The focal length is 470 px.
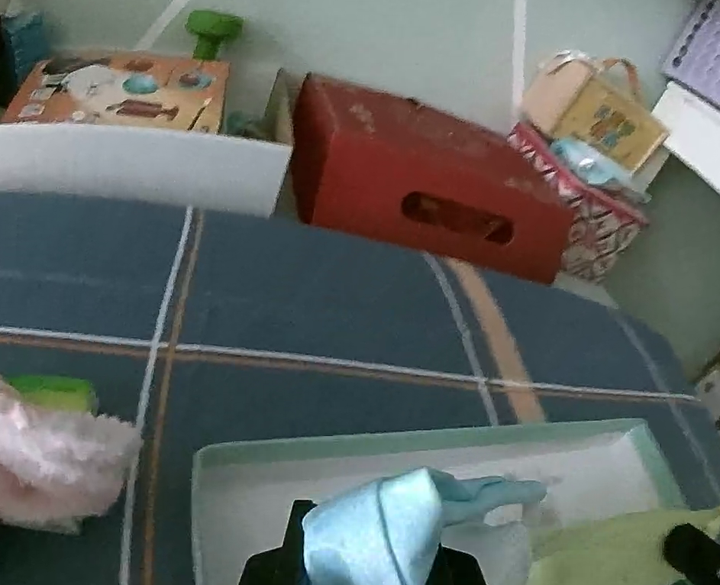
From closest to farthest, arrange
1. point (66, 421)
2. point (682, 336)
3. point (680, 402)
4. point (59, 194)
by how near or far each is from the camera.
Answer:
point (66, 421) → point (59, 194) → point (680, 402) → point (682, 336)

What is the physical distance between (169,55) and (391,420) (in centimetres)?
60.0

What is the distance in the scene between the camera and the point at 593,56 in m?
0.661

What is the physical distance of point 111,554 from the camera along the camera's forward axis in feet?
0.474

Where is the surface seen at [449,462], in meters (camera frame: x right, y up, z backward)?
(0.047, -0.087, -0.229)

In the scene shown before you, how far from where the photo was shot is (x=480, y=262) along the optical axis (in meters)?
0.548

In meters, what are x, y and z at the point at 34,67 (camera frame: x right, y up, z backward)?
(-0.362, 0.286, -0.403)

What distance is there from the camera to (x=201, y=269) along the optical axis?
0.957 ft

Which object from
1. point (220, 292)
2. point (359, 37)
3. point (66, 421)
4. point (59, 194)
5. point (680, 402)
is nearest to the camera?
point (66, 421)

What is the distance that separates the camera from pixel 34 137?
1.025ft

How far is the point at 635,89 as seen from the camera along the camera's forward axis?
651mm

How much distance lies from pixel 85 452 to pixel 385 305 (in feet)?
0.851

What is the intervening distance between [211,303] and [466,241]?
0.340 m

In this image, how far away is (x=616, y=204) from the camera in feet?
2.058

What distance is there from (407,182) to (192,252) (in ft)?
0.849

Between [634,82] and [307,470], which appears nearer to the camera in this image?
[307,470]

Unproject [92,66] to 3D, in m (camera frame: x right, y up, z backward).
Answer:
(-0.291, 0.272, -0.425)

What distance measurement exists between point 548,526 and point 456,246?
1.164ft

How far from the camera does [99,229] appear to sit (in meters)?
0.291

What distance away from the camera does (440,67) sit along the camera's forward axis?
0.664 metres

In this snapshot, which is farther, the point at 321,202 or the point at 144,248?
the point at 321,202

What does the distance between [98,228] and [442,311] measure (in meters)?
0.256

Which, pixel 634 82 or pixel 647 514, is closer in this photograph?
pixel 647 514
